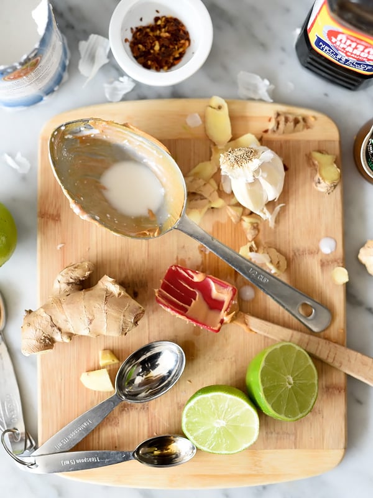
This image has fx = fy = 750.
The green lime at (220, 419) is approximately 2.0 in in width.
